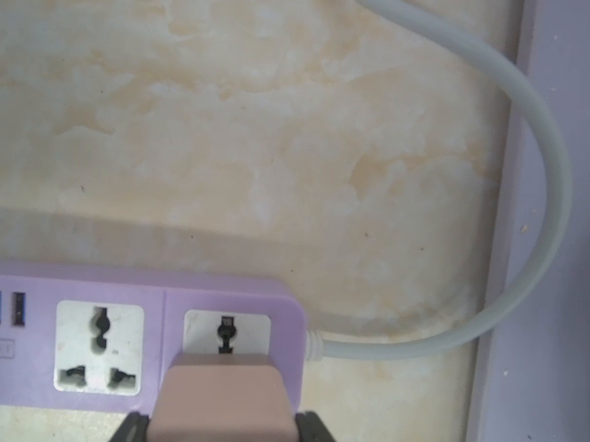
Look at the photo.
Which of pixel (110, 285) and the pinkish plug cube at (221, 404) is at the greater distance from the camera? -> Of pixel (110, 285) and the pinkish plug cube at (221, 404), the more remote from the camera is pixel (110, 285).
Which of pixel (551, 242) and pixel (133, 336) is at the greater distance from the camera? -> Of pixel (551, 242) and pixel (133, 336), the more remote from the camera is pixel (551, 242).
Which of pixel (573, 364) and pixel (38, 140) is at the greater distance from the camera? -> Of pixel (573, 364) and pixel (38, 140), the more remote from the camera is pixel (573, 364).
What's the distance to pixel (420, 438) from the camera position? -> Pixel (420, 438) has a depth from the camera of 17.8 centimetres.
